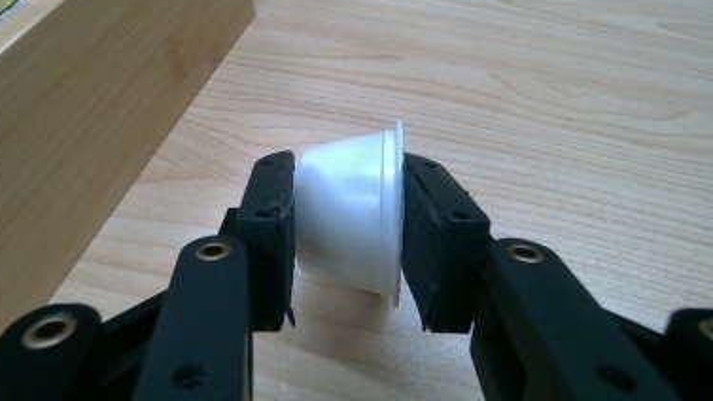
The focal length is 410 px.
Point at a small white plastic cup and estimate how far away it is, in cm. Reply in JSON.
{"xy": [348, 180], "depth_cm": 9.1}
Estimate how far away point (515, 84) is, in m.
0.189
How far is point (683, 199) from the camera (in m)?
0.150
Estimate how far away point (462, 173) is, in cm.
16.4
